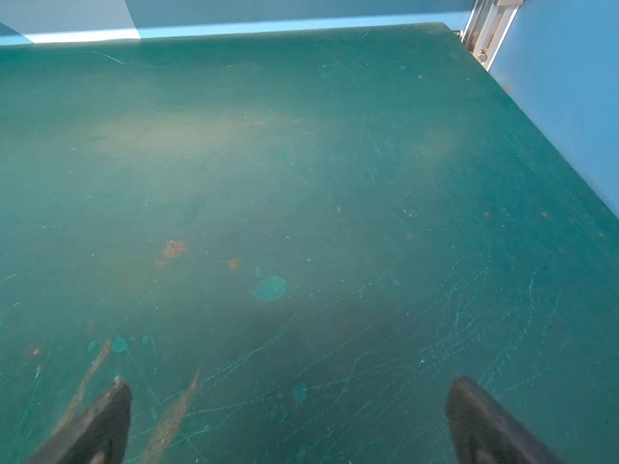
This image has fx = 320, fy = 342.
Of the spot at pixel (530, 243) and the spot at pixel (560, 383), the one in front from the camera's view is the spot at pixel (560, 383).
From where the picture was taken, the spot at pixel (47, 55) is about 318 millimeters away.
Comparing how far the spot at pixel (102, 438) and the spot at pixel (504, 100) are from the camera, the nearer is the spot at pixel (102, 438).
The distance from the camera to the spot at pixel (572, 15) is 293 millimeters.
